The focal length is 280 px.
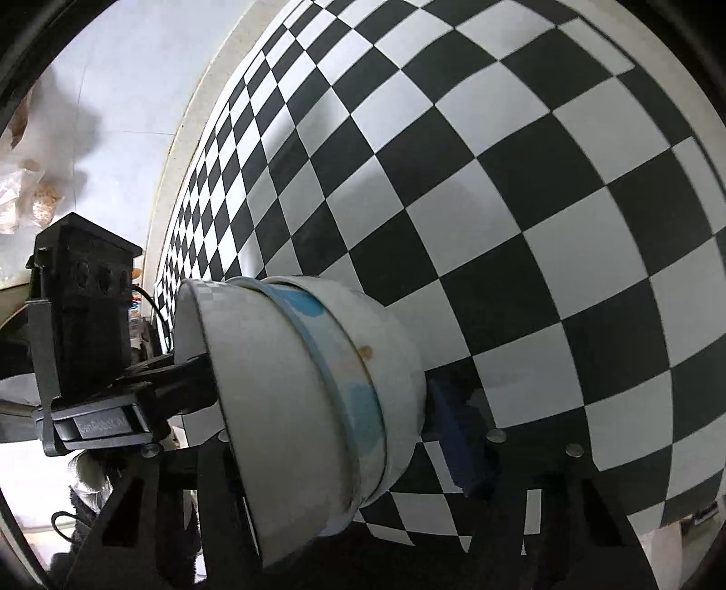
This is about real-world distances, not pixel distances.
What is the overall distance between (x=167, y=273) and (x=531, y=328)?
64.0cm

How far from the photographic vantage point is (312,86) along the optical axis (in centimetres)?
14.7

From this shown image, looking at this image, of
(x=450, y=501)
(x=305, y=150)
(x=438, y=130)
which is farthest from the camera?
(x=305, y=150)

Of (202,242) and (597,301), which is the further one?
(202,242)

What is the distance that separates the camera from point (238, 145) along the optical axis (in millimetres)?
224

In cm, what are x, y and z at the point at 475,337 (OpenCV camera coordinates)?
(4.7, 1.1, 10.6)

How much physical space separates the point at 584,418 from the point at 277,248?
0.670 feet

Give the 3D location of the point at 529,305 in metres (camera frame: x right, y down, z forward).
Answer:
(0.062, -0.002, 0.089)

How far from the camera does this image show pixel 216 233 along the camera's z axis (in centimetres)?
27.3

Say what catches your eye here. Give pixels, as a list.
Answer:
- pale wall [122,77]

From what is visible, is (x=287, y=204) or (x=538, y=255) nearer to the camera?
(x=538, y=255)

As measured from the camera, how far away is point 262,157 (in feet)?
0.640

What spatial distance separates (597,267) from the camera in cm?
7.0

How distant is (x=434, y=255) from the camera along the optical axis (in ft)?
0.373

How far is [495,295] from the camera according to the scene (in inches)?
3.87

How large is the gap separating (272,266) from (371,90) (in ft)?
0.452

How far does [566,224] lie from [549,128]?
3.9 cm

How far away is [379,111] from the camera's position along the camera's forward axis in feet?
0.389
